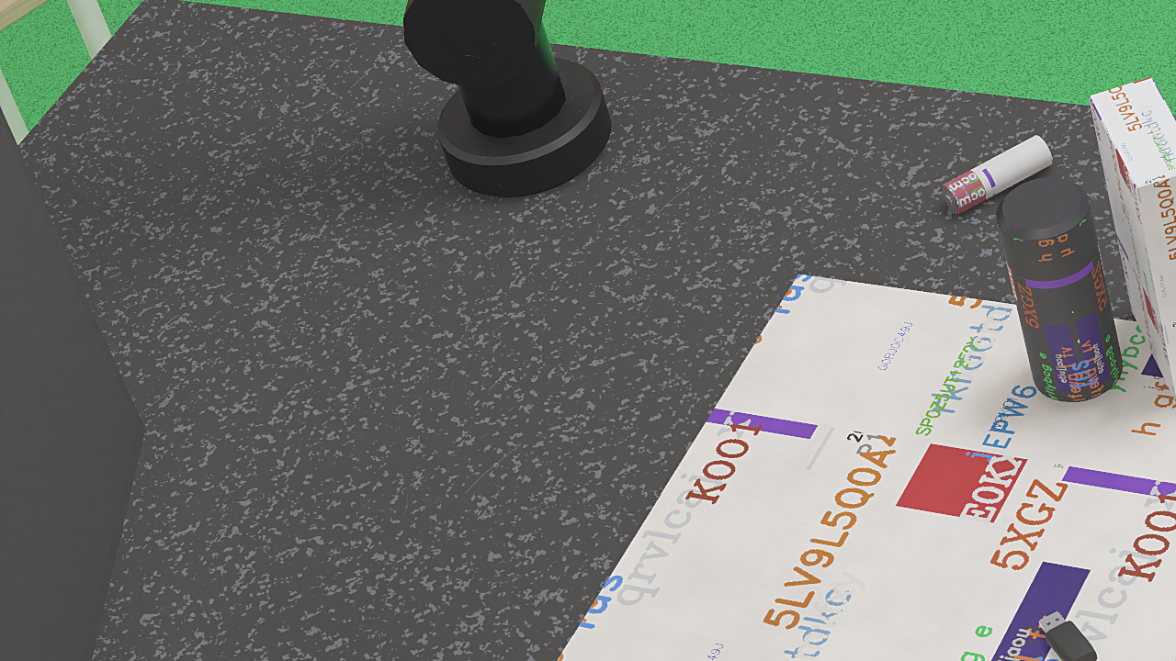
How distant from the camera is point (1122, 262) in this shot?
2.11 m

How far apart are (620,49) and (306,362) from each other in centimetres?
177.5

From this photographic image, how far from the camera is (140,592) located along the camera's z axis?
85.37 inches

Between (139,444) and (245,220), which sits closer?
(139,444)

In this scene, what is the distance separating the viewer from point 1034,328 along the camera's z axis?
2.06 metres

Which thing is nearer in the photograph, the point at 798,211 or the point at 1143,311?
the point at 1143,311

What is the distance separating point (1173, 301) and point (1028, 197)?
100 mm

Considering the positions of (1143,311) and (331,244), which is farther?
(331,244)

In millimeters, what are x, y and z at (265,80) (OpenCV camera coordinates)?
(-230, -178, 2545)

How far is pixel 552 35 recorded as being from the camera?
407.7 centimetres

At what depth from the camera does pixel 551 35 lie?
4.08 metres

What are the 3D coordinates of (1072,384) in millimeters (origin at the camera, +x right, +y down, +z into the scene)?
(281, 31, 2073)

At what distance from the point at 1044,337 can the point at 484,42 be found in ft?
1.47

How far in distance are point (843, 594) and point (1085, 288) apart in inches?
8.73

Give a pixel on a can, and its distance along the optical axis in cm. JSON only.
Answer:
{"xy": [1060, 289], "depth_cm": 202.6}

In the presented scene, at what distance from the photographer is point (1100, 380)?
2.08 meters

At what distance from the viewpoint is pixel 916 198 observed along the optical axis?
2265 mm

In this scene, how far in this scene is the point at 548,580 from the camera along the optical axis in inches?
82.18
